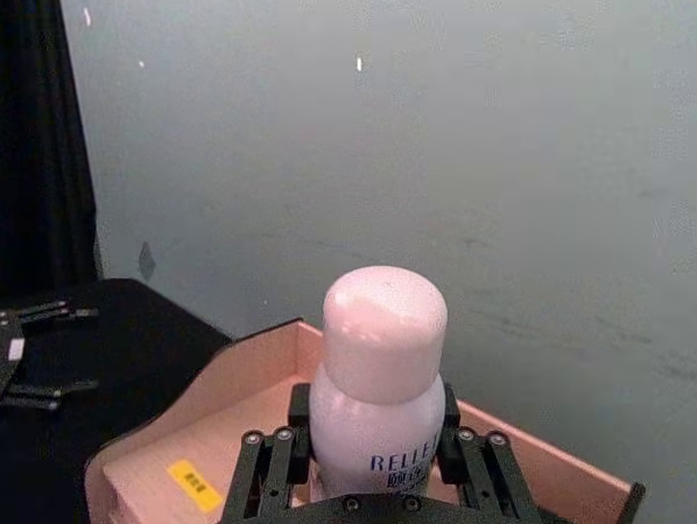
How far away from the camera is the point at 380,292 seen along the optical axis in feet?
0.393

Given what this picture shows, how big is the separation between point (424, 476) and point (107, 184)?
2.950ft

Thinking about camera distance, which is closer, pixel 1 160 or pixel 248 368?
pixel 248 368

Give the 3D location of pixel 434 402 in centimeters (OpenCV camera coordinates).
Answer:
(2.4, 4.0, 13.0)

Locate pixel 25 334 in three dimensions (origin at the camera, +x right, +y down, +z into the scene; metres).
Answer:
(-0.262, 0.059, 0.369)

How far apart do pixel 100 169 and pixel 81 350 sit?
41.5 centimetres

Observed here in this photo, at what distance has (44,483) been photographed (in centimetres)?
39.4

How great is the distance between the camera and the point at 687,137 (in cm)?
26.8

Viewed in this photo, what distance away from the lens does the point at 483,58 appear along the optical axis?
33.7 centimetres

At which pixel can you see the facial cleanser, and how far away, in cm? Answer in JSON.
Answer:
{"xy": [379, 362], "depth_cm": 11.5}

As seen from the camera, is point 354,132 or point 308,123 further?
point 308,123

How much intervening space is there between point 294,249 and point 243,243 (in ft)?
0.336

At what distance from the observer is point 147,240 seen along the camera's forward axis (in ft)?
2.631

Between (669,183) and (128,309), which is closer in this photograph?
(669,183)

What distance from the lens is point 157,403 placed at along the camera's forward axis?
1.678 ft

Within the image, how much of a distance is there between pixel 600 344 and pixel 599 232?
8.1 centimetres

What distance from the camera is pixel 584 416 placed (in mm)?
346

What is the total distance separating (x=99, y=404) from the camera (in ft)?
1.647
